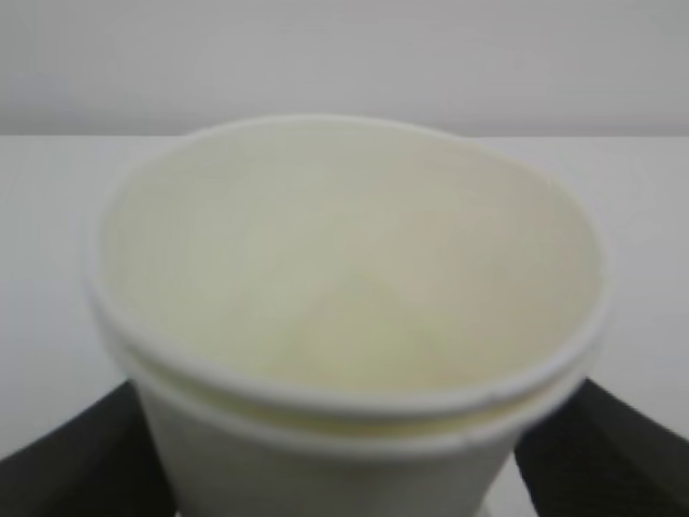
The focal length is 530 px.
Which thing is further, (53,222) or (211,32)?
(211,32)

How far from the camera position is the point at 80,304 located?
0.179 m

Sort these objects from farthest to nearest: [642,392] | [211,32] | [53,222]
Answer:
[211,32] > [53,222] > [642,392]

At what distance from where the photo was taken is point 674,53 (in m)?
0.355

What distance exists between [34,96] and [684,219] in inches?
13.99

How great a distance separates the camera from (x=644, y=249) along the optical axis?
9.89 inches

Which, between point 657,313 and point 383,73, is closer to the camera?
point 657,313

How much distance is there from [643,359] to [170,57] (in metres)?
0.269

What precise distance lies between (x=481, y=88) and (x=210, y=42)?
0.170 metres

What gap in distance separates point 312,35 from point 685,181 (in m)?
0.240

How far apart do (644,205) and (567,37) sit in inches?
4.66

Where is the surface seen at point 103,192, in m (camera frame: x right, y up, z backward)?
(-0.109, 0.022, -0.241)

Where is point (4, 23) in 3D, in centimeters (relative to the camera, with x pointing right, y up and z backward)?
(-17.2, 11.0, -27.0)

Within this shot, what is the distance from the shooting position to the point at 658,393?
17.4 centimetres

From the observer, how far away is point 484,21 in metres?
0.317

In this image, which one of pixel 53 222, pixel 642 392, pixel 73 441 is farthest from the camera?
pixel 53 222

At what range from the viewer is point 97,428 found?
77 mm

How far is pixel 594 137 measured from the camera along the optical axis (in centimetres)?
37.3

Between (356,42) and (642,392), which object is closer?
(642,392)

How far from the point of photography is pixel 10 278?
186mm

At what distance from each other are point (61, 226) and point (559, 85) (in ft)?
1.007

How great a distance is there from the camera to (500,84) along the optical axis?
345 millimetres

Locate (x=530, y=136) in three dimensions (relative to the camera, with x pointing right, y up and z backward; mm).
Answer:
(131, 74, -374)
